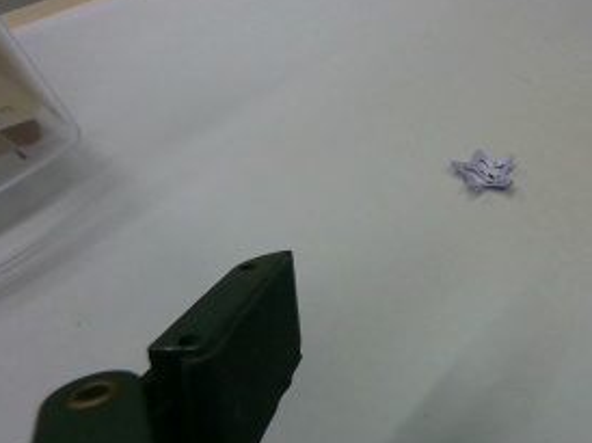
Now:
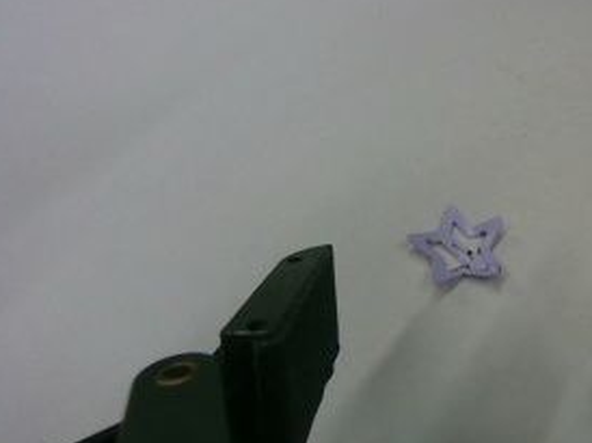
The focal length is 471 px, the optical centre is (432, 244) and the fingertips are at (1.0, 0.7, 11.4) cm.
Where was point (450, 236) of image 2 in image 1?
[479, 166]
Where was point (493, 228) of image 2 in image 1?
[507, 162]
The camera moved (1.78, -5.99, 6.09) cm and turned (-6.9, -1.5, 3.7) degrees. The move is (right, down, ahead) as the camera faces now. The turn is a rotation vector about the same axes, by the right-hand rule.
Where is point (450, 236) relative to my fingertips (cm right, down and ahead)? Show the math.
Match in image 1: (479, 166)
Lens distortion: small
With the camera's turn undone = (479, 166) rotated by (6.9, 1.5, -3.7) degrees = (486, 103)
Disparity in y = 103 - 236 = -133 px
Pixels from centre = 103 - 244 = -141 px
Depth = (focal length * move down - pixels from centre * move ahead) / disparity = (471 * (-5.99) - (-141) * 6.09) / (-133) = (-2821.29 - (-858.69)) / (-133) = -1962.6 / (-133) = 14.8 cm
Right of the camera = (x - centre x) * depth / focal length = (450 - 432) * 14.8 / 471 = 0.6 cm
Down from the camera = (y - centre y) * depth / focal length = (236 - 244) * 14.8 / 471 = -0.3 cm
Offset = (right, down, depth) - fingertips = (0.6, -0.3, 14.8) - (1.0, 0.7, 11.4) = (-0.4, -1.0, 3.4) cm
If I closed now, would that point be between the fingertips? no
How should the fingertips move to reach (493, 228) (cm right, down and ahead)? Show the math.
Match in image 1: (507, 162)
Lens distortion: small
With the camera's turn undone = (507, 162) rotated by (6.9, 1.5, -3.7) degrees = (515, 96)
Disparity in y = 96 - 228 = -132 px
Pixels from centre = 96 - 244 = -148 px
Depth = (focal length * move down - pixels from centre * move ahead) / disparity = (471 * (-5.99) - (-148) * 6.09) / (-132) = (-2821.29 - (-901.32)) / (-132) = -1919.97 / (-132) = 14.5 cm
Right of the camera = (x - centre x) * depth / focal length = (493 - 432) * 14.5 / 471 = 1.9 cm
Down from the camera = (y - centre y) * depth / focal length = (228 - 244) * 14.5 / 471 = -0.5 cm
Offset = (right, down, depth) - fingertips = (1.9, -0.5, 14.5) - (1.0, 0.7, 11.4) = (0.9, -1.2, 3.1) cm
If I closed now, would that point be between the fingertips? no
